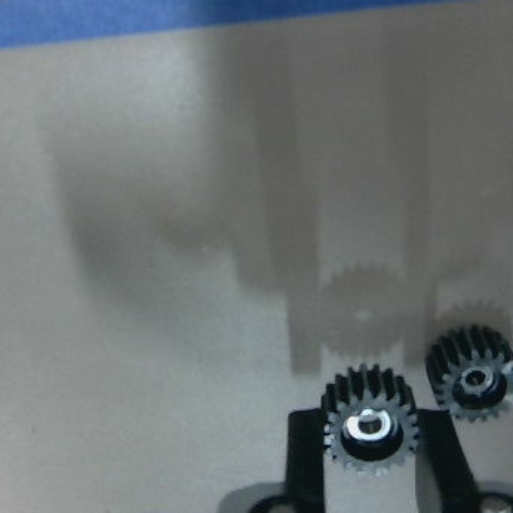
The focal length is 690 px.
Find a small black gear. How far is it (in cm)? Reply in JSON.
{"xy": [475, 371], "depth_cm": 16.6}
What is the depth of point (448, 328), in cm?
16.8
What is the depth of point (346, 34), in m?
0.138
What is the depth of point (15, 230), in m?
0.151
